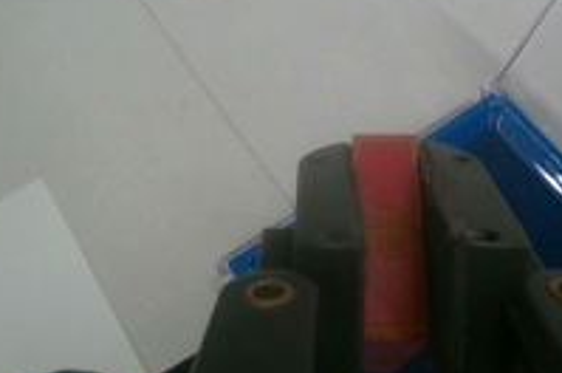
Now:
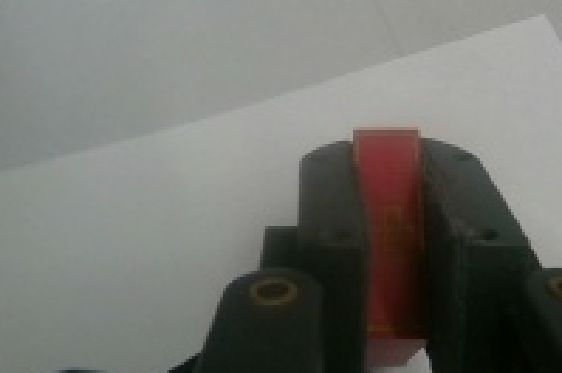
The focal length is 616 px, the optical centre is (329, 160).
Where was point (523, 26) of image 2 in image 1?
[25, 190]
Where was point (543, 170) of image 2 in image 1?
[29, 330]
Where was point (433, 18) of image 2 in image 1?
out of view
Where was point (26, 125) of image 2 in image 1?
out of view
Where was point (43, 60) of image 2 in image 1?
out of view
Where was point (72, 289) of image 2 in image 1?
out of view
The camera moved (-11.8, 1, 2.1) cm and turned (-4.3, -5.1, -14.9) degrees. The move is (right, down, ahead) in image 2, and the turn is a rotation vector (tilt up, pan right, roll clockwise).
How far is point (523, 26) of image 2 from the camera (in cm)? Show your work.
Same point in image 1: (25, 190)
Lens distortion: small
Corrected for the turn = (25, 190) rotated by (4.3, 5.1, 14.9) degrees = (97, 74)
Shift in x = 97 - 523 = -426 px
Pixels from centre = 97 - 329 = -232 px
Depth = (focal length × move right - pixels from centre × move ahead) / shift = (616 × (-11.8) - (-232) × 2.1) / (-426) = (-7268.8 - (-487.2)) / (-426) = -6781.6 / (-426) = 15.9 cm
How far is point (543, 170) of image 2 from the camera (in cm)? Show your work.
Same point in image 1: (29, 330)
Lens distortion: small
Corrected for the turn = (29, 330) rotated by (4.3, 5.1, 14.9) degrees = (71, 205)
Shift in x = 71 - 543 = -472 px
Pixels from centre = 71 - 329 = -258 px
Depth = (focal length × move right - pixels from centre × move ahead) / shift = (616 × (-11.8) - (-258) × 2.1) / (-472) = (-7268.8 - (-541.8)) / (-472) = -6727 / (-472) = 14.3 cm
